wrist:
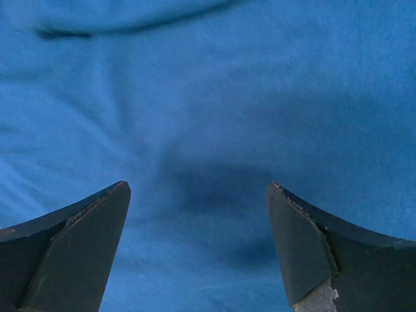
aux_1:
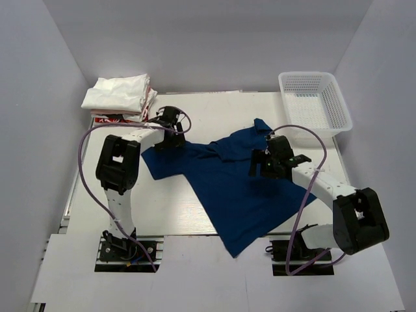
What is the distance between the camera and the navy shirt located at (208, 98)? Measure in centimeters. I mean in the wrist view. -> approximately 16.8 cm
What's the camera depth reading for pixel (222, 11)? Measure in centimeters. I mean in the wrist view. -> approximately 14.9 cm
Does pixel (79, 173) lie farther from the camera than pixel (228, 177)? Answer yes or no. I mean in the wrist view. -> yes
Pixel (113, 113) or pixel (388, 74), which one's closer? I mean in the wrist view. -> pixel (388, 74)
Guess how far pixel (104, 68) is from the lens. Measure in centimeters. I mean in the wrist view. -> approximately 17.7 cm
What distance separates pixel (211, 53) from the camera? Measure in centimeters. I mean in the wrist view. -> approximately 15.8 cm
